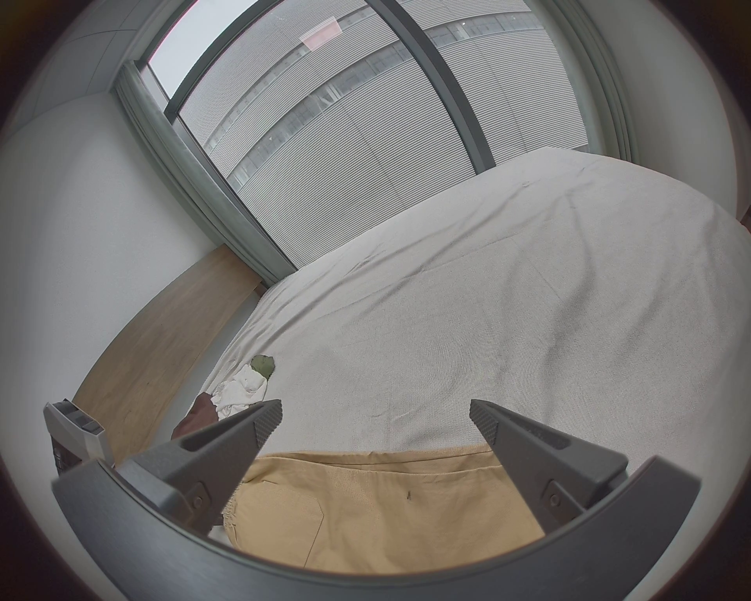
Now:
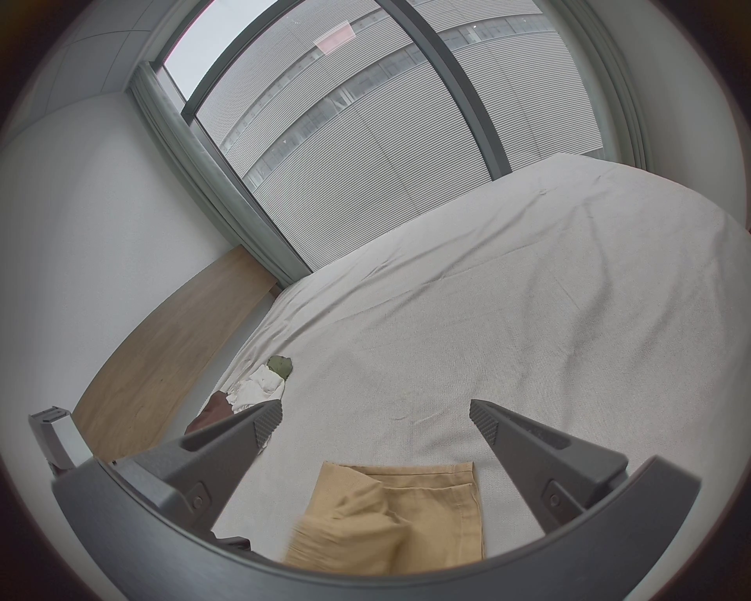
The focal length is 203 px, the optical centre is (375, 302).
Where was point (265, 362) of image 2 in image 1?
[249, 361]
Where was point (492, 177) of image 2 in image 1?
[476, 171]
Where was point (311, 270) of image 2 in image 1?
[296, 268]
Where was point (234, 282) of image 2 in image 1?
[219, 282]
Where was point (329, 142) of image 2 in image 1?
[312, 138]
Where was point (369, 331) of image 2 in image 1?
[349, 327]
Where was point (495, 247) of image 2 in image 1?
[476, 240]
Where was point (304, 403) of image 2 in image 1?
[286, 401]
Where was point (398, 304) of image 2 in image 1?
[378, 299]
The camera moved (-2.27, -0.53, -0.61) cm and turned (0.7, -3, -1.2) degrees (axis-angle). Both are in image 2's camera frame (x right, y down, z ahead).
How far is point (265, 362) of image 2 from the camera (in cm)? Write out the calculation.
In image 1: (249, 361)
Lens distortion: too large to triangulate
Depth ≈ 66.5 cm
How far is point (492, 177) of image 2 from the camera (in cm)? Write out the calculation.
In image 1: (476, 171)
Lens distortion: too large to triangulate
Depth ≈ 90.7 cm
